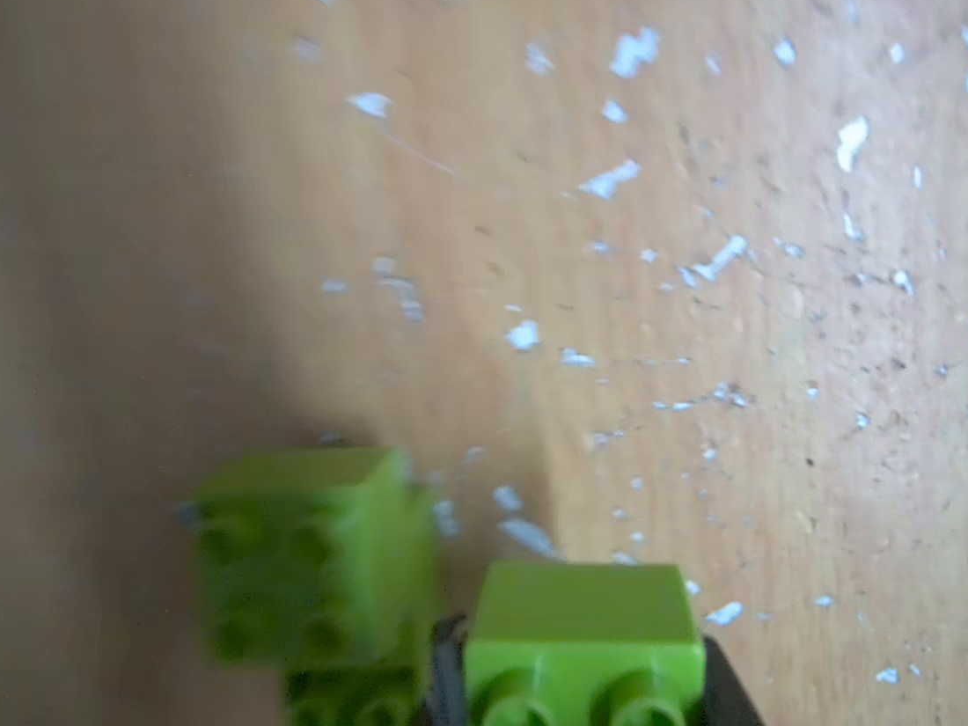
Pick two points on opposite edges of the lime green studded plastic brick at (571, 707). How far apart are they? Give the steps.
Real size ≈ 2.8 cm
Edge pixels: (468, 707), (698, 707)
Size in pixels = 698 - 468 = 230 px
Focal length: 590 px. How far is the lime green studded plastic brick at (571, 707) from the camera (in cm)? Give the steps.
Depth = focal length * real size / size in pixels = 590 * 2.8 / 230 = 7.2 cm
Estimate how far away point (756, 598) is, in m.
0.139
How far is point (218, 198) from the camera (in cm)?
12.4
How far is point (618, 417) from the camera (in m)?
0.132
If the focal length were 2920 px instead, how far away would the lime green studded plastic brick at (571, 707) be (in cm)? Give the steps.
Depth = focal length * real size / size in pixels = 2920 * 2.8 / 230 = 35.5 cm
